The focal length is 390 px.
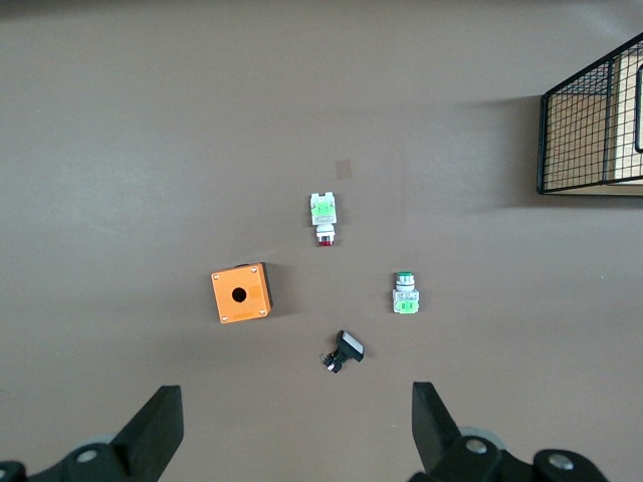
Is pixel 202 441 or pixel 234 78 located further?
pixel 202 441

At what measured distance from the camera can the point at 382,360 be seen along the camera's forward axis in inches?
25.30

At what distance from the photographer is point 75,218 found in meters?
0.635

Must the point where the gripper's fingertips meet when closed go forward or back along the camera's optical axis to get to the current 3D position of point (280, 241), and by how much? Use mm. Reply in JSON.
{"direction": "forward", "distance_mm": 468}

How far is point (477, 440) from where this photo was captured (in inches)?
4.17

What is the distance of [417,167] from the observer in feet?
2.039

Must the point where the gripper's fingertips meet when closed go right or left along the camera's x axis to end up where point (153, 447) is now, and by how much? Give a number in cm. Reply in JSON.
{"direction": "left", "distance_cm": 4.5}

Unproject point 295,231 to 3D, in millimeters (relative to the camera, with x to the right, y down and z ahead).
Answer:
(-46, -23, 631)

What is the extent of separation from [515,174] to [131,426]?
643 millimetres

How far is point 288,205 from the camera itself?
2.061ft

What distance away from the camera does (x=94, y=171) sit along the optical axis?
629 mm

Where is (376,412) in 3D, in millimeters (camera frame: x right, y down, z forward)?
(86, 279, 649)

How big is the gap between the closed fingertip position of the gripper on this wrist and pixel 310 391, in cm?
51.7

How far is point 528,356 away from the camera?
0.638m

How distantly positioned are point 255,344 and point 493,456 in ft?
1.893

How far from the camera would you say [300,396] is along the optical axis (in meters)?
0.649

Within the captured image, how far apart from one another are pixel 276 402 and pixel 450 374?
0.961ft

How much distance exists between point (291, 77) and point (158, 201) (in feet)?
0.960

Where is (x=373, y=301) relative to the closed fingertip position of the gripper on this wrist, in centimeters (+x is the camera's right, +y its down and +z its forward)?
(9.0, 3.0, 47.2)

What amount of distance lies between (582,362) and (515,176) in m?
0.327

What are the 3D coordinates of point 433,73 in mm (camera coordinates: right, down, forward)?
(172, -271, 612)

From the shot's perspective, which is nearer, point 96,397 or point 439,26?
point 439,26

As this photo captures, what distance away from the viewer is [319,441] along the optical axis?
654 millimetres

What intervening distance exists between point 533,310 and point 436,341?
167 mm
